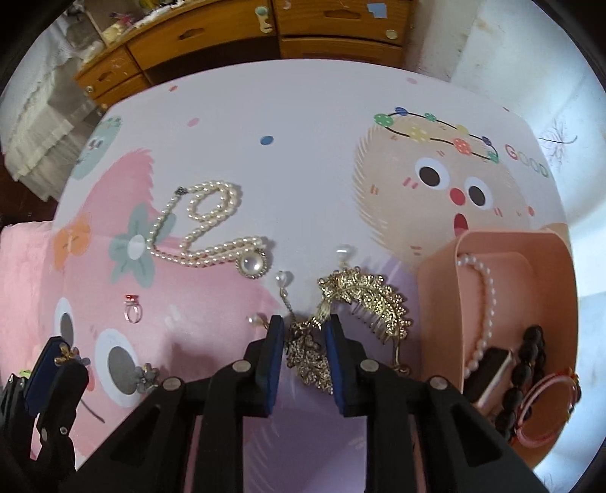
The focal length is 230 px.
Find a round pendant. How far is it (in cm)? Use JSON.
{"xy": [251, 264], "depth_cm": 14.0}
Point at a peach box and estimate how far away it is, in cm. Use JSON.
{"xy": [455, 317], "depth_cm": 8.4}
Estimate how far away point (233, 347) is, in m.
0.130
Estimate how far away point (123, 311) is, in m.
0.140
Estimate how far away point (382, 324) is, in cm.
12.6
